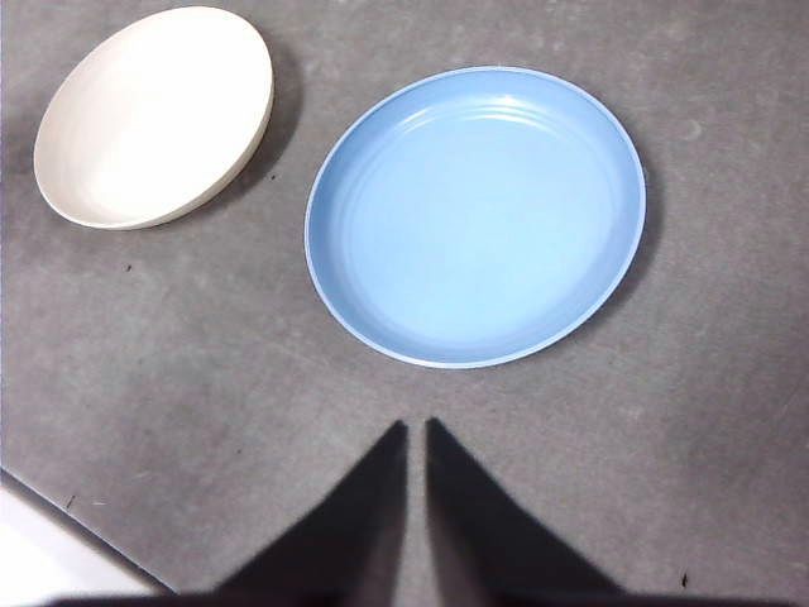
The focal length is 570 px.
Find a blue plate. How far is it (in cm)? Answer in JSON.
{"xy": [475, 211], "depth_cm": 35.4}
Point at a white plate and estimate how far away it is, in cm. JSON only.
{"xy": [156, 120], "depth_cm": 44.9}
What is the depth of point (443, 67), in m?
0.41
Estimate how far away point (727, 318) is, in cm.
30.1
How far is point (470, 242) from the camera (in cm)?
34.7
